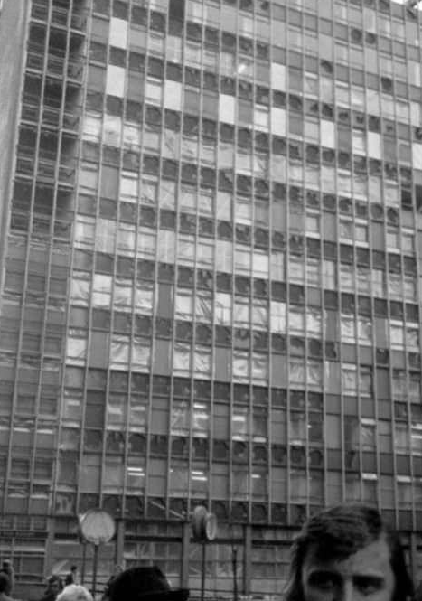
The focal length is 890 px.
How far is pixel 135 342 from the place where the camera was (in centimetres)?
5213

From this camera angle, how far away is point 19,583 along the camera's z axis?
1798 inches

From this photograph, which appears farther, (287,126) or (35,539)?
(287,126)

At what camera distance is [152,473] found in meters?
50.6

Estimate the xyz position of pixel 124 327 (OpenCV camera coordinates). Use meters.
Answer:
(-5.09, 1.59, 52.01)

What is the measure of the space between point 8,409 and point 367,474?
23005 mm

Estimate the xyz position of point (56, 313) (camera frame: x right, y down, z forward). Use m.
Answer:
(-8.81, 0.72, 50.41)

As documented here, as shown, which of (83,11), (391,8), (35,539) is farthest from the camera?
(391,8)

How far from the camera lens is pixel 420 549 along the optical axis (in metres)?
57.1

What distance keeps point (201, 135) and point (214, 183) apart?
3407 millimetres

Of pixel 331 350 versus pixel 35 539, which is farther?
pixel 331 350

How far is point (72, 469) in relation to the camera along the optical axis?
48841 millimetres

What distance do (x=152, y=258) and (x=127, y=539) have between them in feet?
53.6

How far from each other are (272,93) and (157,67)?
8.47 metres

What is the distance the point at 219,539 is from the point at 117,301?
14959mm

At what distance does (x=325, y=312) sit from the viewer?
191 ft

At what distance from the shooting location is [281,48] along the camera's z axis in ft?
203

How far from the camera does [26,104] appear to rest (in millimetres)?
53080

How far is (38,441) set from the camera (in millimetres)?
48288

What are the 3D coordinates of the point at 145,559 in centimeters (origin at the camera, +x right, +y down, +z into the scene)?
(-361, 1434, 4970)

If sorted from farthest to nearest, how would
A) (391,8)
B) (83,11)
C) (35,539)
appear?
1. (391,8)
2. (83,11)
3. (35,539)

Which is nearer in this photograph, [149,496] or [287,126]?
[149,496]

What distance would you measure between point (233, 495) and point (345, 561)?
51300 mm
